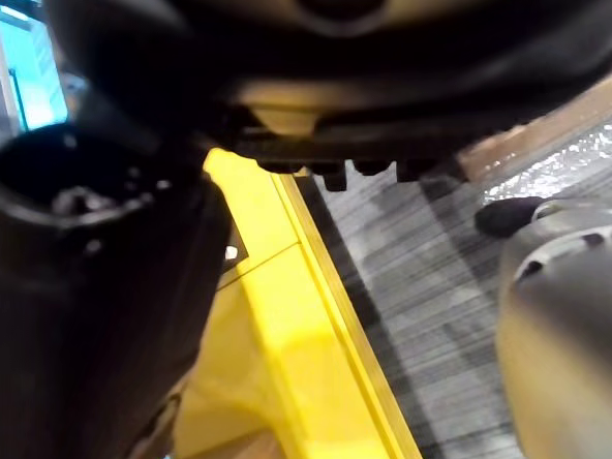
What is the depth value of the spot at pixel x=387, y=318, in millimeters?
Approximately 657 mm
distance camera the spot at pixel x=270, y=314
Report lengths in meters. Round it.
Approximately 0.54 m
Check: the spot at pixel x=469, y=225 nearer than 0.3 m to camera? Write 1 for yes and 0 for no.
0
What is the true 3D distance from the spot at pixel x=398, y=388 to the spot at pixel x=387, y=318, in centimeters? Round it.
Approximately 15 cm
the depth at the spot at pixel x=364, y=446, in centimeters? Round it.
Approximately 47 cm
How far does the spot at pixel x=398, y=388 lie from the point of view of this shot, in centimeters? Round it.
Approximately 65 cm
